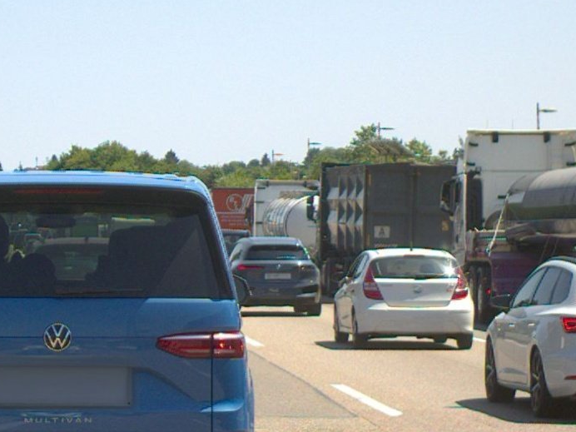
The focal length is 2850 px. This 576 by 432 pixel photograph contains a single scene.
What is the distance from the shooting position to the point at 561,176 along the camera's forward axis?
53818 mm

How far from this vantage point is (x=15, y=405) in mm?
12919

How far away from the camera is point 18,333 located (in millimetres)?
12886

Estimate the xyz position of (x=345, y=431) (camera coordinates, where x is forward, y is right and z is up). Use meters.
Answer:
(23.38, 0.47, -1.75)

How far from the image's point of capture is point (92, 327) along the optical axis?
42.4ft

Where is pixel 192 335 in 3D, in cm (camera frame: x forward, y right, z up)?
(1297, -43, -54)

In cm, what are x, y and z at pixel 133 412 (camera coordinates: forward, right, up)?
(1294, -70, -89)

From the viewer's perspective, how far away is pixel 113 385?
42.4ft

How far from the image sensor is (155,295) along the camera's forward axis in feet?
42.6

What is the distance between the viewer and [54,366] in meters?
12.9

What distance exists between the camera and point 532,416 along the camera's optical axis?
83.3ft

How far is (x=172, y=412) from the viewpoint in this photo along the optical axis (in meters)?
13.0
